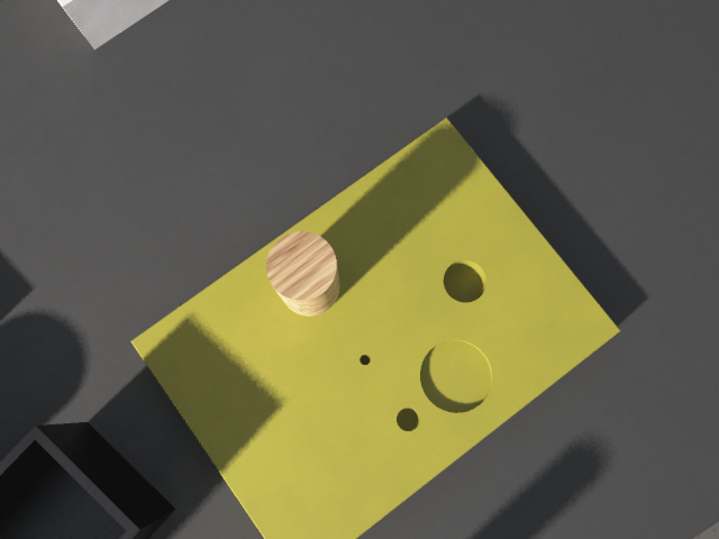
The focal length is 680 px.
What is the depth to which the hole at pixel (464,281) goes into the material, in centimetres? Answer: 1.1 centimeters.
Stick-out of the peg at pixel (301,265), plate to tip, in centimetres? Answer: 5.3 centimeters.
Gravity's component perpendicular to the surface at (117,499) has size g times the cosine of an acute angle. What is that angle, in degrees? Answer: 89 deg.
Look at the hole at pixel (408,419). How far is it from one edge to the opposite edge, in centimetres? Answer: 1.1 centimeters.
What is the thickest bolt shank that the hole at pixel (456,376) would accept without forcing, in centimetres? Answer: 3.5 centimeters.
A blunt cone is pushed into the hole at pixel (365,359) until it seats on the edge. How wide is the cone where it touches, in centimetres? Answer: 0.5 centimeters.
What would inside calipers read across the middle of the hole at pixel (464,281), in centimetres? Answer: 2.2 centimeters.
